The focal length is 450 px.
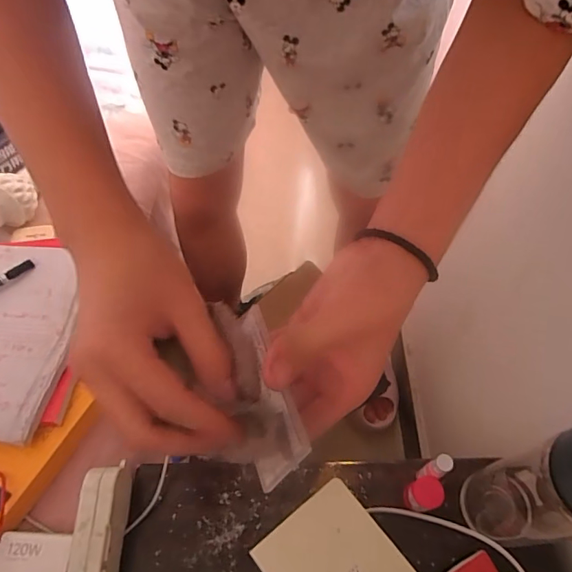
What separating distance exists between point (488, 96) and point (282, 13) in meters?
0.25

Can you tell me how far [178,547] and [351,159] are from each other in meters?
0.47

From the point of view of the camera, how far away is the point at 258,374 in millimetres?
258

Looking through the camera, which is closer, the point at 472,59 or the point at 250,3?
the point at 472,59

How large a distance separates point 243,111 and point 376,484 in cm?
45.5

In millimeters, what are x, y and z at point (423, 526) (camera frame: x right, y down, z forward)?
(139, 243, 435)

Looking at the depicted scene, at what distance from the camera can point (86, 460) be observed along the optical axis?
447 mm

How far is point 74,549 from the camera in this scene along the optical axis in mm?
369

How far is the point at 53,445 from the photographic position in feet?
1.41

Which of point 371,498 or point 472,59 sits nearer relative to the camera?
point 472,59

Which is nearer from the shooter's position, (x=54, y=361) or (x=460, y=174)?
(x=460, y=174)

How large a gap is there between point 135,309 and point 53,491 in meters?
0.31

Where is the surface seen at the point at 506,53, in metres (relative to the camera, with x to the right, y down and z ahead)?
(0.136, -0.141, 0.276)

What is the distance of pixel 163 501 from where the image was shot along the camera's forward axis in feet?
1.43

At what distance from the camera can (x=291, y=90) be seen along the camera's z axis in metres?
0.50

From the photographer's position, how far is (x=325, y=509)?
40.9cm

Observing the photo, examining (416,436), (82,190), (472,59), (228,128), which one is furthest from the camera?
(416,436)

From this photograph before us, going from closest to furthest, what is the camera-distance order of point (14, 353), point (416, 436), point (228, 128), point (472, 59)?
point (472, 59) < point (14, 353) < point (228, 128) < point (416, 436)

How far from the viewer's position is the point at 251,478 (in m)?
0.45

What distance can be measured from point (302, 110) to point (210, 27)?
0.412 ft

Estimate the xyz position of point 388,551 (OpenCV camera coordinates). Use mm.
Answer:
(94, 240, 392)

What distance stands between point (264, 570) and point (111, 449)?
0.19 meters

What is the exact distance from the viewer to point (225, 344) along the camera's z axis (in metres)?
0.25
